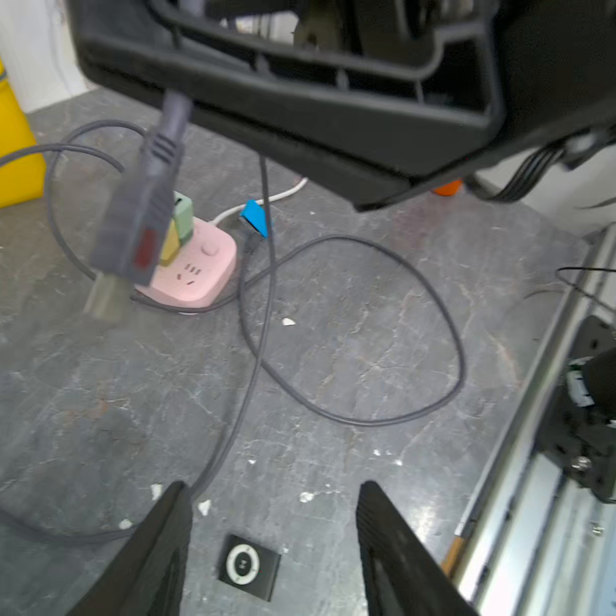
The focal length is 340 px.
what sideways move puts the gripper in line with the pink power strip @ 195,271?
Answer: About 0.075 m left.
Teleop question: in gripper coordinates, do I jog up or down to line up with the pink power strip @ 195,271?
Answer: Move the gripper down.
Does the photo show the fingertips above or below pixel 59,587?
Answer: The fingertips appear above pixel 59,587 in the photo.
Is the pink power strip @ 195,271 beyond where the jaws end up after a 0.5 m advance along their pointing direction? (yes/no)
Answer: no
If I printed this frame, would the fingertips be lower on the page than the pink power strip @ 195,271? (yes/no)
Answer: Yes.
